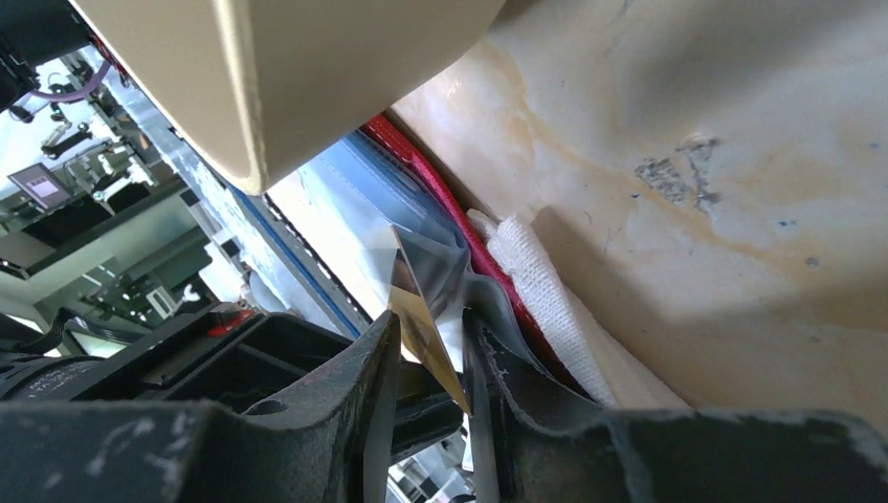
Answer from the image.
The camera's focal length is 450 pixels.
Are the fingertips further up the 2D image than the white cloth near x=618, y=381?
yes

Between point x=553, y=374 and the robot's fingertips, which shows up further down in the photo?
point x=553, y=374

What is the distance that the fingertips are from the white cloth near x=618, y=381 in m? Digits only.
0.072

